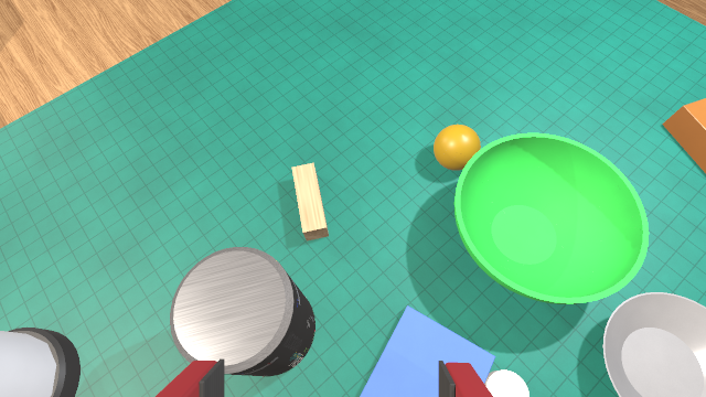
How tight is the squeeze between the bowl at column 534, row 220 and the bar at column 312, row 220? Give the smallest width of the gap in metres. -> 0.11
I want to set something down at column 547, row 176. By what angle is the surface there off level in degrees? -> 48
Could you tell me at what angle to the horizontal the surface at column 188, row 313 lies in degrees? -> 0
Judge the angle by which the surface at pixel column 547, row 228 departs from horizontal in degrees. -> 1
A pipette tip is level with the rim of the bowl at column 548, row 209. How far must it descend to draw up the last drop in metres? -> 0.05
